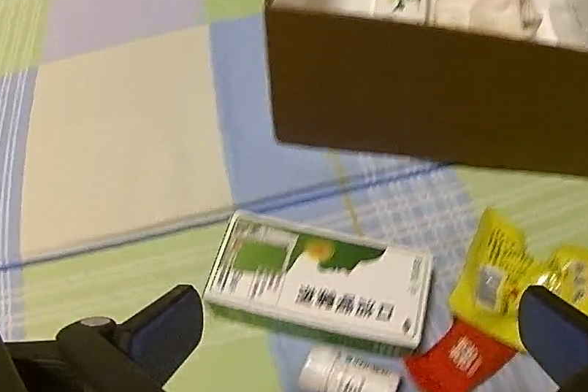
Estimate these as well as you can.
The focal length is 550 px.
**If the arm must grab whichever item is horizontally nearer the left edge of the image, which does it take, the white pill bottle at 349,382 or the red sachet at 459,365?**
The white pill bottle.

**In the camera image, which way does the gripper travel when it goes straight from the red sachet at 459,365 over to the white pill bottle at 349,382: right or left?**
Left.

**Would someone be mistaken to describe the green-and-white medicine carton at 323,285 as smaller than the white pill bottle at 349,382?**
Yes.

**If a gripper can open just wide enough to grasp the white pill bottle at 349,382, can it open wide enough to grasp the green-and-white medicine carton at 323,285?**
No.

**Gust hitting the brown box at 528,120 on its centre-facing side: would it move left or right in the photo?**
Right.

